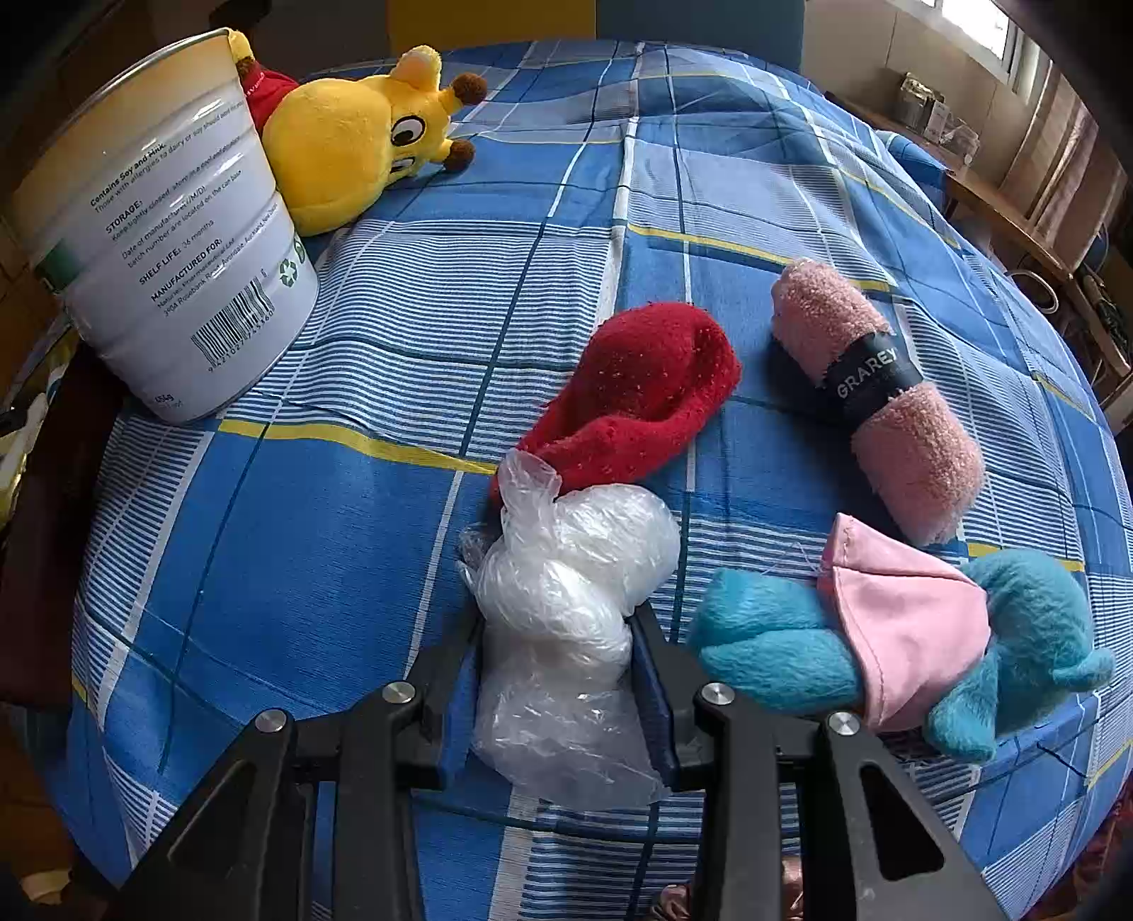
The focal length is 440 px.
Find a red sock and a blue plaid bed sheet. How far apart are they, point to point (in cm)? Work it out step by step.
Red sock: pixel (638, 397), depth ≈ 12.5 cm
Blue plaid bed sheet: pixel (284, 567), depth ≈ 12.7 cm
Difference across the image ≈ 12.9 cm
Depth difference = 12.7 - 12.5 = 0.2 cm
Total distance = sqrt(difference across the image^2 + depth difference^2) = sqrt(12.9^2 + 0.2^2) = 12.9 cm
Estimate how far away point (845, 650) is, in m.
0.082
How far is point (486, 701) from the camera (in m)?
0.090
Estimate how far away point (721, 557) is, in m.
0.129
